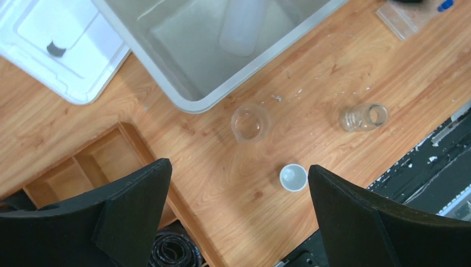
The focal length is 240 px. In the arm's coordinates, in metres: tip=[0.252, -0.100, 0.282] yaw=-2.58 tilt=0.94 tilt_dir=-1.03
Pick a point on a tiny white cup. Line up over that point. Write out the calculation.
Tiny white cup: pixel (293, 173)
Where the gripper would land: (235, 156)
Error right in the image ≈ 0.096 m
Error up in the image ≈ -0.026 m
Image right, in the arm's axes = (cos(yaw), sin(yaw)) = (cos(-2.58), sin(-2.58)) = (-0.846, -0.533)
Image up, in the arm's axes = (-sin(yaw), cos(yaw)) = (0.533, -0.846)
Move = error right × image right + error up × image up = 0.096 × (-0.846, -0.533) + (-0.026) × (0.533, -0.846) = (-0.095, -0.029) m
New position = tip + move = (0.252, -0.100) + (-0.095, -0.029) = (0.157, -0.129) m
Distance to move = √((-0.095)² + (-0.029)²) = 0.099 m
Lined up before moving (within 0.02 m)? 0.099 ≥ 0.02, so no
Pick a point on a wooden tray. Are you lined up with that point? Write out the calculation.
Wooden tray: pixel (113, 155)
Where the gripper would land: (235, 156)
Error right in the image ≈ -0.209 m
Error up in the image ≈ -0.002 m
Image right, in the arm's axes = (cos(yaw), sin(yaw)) = (cos(-2.58), sin(-2.58)) = (-0.846, -0.533)
Image up, in the arm's axes = (-sin(yaw), cos(yaw)) = (0.533, -0.846)
Move = error right × image right + error up × image up = -0.209 × (-0.846, -0.533) + (-0.002) × (0.533, -0.846) = (0.176, 0.113) m
New position = tip + move = (0.252, -0.100) + (0.176, 0.113) = (0.428, 0.013) m
Distance to move = √(0.176² + 0.113²) = 0.209 m
Lined up (within 0.02 m)? 0.209 ≥ 0.02, so no
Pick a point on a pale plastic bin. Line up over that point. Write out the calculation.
Pale plastic bin: pixel (169, 30)
Where the gripper would land: (235, 156)
Error right in the image ≈ -0.121 m
Error up in the image ≈ 0.218 m
Image right, in the arm's axes = (cos(yaw), sin(yaw)) = (cos(-2.58), sin(-2.58)) = (-0.846, -0.533)
Image up, in the arm's axes = (-sin(yaw), cos(yaw)) = (0.533, -0.846)
Move = error right × image right + error up × image up = -0.121 × (-0.846, -0.533) + 0.218 × (0.533, -0.846) = (0.219, -0.120) m
New position = tip + move = (0.252, -0.100) + (0.219, -0.120) = (0.471, -0.220) m
Distance to move = √(0.219² + (-0.120)²) = 0.250 m
Lined up before moving (within 0.02 m)? 0.250 ≥ 0.02, so no
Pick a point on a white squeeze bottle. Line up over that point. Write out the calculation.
White squeeze bottle: pixel (242, 24)
Where the gripper would land: (235, 156)
Error right in the image ≈ 0.008 m
Error up in the image ≈ 0.217 m
Image right, in the arm's axes = (cos(yaw), sin(yaw)) = (cos(-2.58), sin(-2.58)) = (-0.846, -0.533)
Image up, in the arm's axes = (-sin(yaw), cos(yaw)) = (0.533, -0.846)
Move = error right × image right + error up × image up = 0.008 × (-0.846, -0.533) + 0.217 × (0.533, -0.846) = (0.109, -0.188) m
New position = tip + move = (0.252, -0.100) + (0.109, -0.188) = (0.361, -0.288) m
Distance to move = √(0.109² + (-0.188)²) = 0.217 m
Lined up before moving (within 0.02 m)? 0.217 ≥ 0.02, so no
